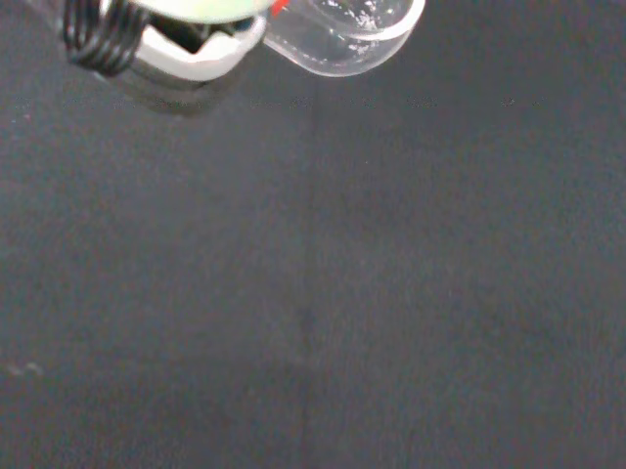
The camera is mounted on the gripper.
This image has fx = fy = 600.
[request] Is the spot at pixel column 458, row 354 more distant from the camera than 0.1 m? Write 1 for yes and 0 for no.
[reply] 1
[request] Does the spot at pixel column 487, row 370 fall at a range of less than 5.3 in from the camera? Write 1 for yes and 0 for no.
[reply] 0
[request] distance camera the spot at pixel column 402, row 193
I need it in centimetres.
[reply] roughly 30.3 cm
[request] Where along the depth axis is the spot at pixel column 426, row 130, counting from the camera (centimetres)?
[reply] roughly 33.5 cm
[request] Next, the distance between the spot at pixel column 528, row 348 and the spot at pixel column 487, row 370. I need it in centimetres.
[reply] roughly 2.6 cm
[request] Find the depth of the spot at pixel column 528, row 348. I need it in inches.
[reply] roughly 10.6 in
